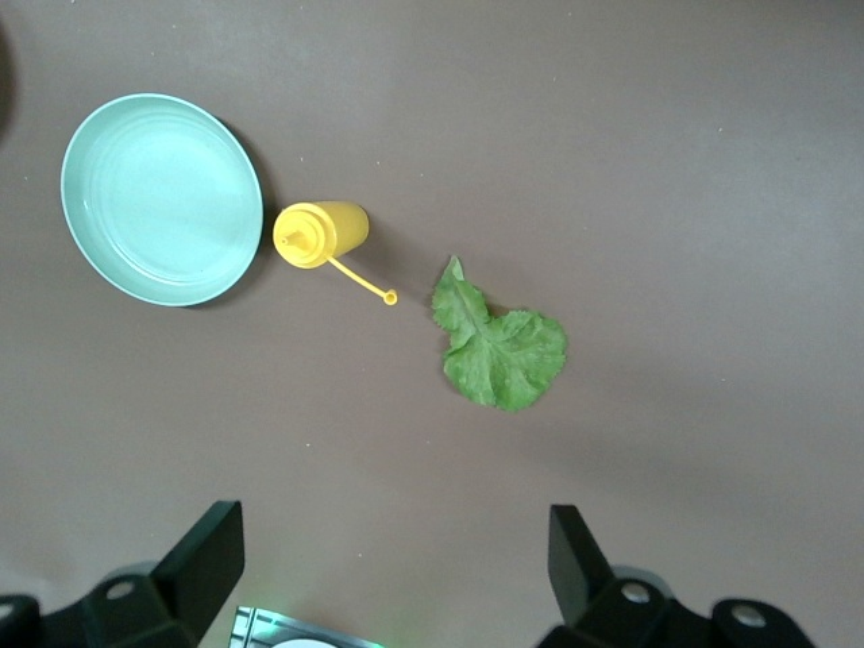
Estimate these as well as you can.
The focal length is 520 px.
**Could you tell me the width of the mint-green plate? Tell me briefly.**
It's about 0.200 m across.

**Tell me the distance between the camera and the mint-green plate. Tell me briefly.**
Roughly 0.515 m from the viewpoint.

